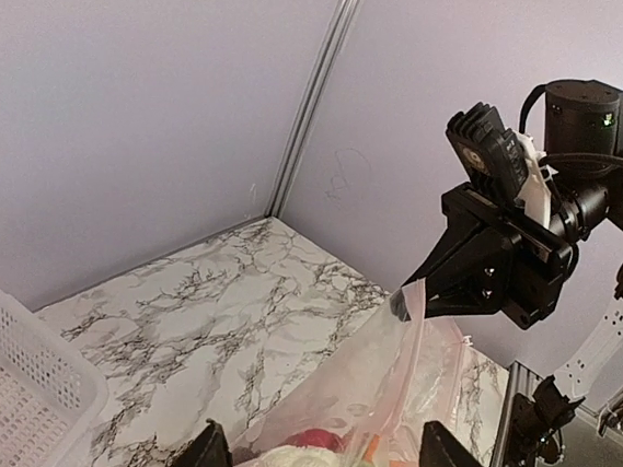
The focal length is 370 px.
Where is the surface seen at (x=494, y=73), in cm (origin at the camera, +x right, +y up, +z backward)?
(36.2, 32.3, -63.0)

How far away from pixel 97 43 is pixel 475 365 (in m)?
0.880

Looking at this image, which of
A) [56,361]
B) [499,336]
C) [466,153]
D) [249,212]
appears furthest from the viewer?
[249,212]

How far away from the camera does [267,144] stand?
2.708 feet

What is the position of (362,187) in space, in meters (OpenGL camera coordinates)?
(0.119, 0.107, -0.851)

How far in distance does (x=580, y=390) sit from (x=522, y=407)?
17.3 centimetres

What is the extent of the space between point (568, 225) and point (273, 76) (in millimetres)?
640

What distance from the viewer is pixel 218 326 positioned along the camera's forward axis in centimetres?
58.5

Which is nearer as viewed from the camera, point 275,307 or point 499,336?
point 275,307

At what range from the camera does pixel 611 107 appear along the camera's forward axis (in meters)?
0.180

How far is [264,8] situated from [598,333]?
2.582 ft

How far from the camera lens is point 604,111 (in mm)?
181

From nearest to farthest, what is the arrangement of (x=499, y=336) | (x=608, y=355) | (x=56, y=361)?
1. (x=56, y=361)
2. (x=608, y=355)
3. (x=499, y=336)

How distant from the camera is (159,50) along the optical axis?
0.467m

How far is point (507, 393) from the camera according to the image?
654 mm

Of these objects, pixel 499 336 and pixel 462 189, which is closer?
pixel 462 189

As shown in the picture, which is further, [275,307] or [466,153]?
[275,307]

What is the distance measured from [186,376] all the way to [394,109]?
66.0 centimetres

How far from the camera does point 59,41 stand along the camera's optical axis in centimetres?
33.5

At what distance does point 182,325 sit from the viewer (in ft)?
1.838

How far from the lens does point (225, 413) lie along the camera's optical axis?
45.1cm

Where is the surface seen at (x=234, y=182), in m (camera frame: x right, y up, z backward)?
(-0.168, 0.113, -0.797)

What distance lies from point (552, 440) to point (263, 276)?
2.278 ft
